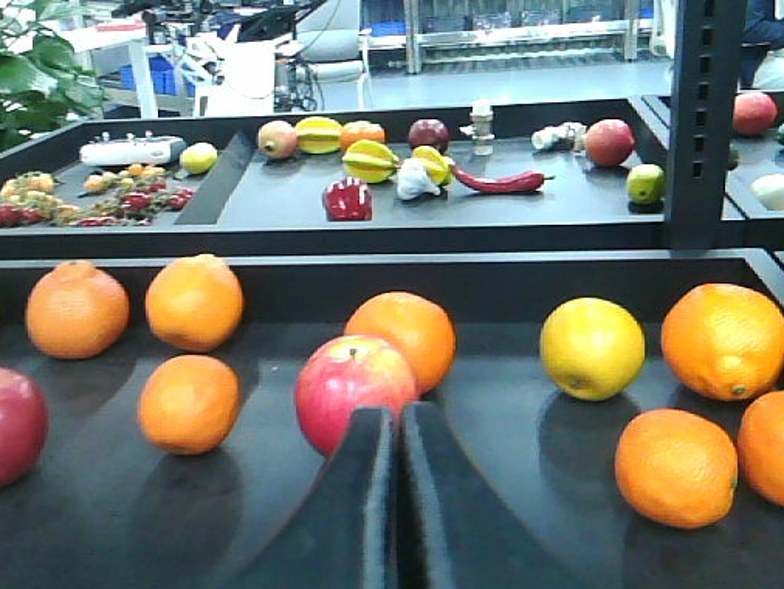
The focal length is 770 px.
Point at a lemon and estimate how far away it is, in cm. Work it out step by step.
Location: (591, 344)
Edge pixels: (554, 310), (628, 383)
Apparent span = sqrt((628 - 554)**2 + (383 - 310)**2) = 104 px
Actual span ~ 8.1 cm
Depth = focal length * actual span / apparent span = 770 * 8.1 / 104 = 60.0 cm
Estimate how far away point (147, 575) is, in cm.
49.3
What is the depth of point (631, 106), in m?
1.32
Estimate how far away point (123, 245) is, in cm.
93.9
